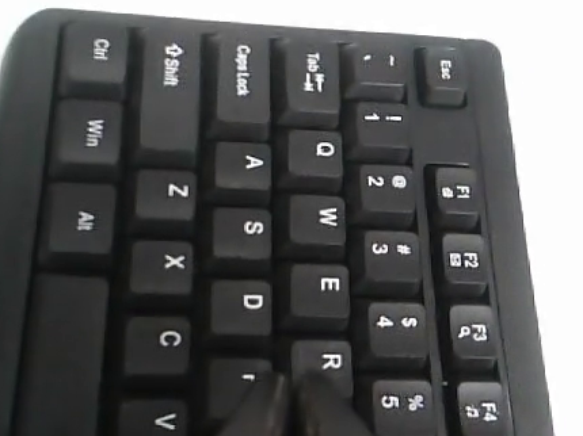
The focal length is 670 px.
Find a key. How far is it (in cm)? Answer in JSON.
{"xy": [77, 210], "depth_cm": 16.0}
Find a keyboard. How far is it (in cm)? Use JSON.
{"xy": [213, 203], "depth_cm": 16.7}
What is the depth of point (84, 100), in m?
0.17
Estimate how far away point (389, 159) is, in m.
0.18
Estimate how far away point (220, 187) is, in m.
0.17
